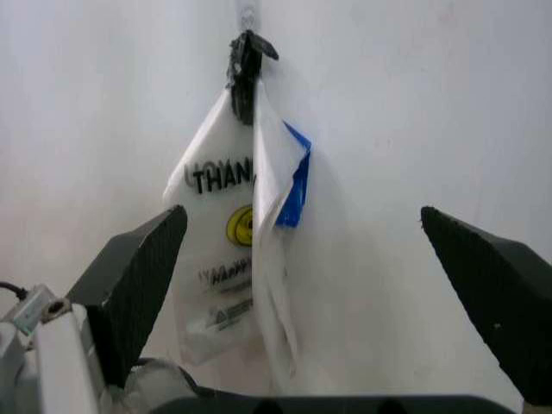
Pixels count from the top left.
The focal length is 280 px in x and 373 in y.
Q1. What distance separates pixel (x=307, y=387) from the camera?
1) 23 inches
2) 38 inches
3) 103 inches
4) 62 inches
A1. 1

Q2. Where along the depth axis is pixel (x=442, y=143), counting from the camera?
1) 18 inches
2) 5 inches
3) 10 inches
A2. 1

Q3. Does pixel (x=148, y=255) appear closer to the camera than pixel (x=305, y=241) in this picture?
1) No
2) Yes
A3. 2

